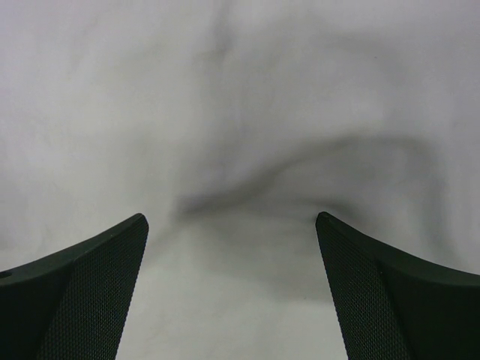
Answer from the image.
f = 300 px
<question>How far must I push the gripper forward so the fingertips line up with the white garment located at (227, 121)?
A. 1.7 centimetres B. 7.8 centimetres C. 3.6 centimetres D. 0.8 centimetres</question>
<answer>C</answer>
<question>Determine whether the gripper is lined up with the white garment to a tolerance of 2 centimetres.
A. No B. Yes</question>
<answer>A</answer>
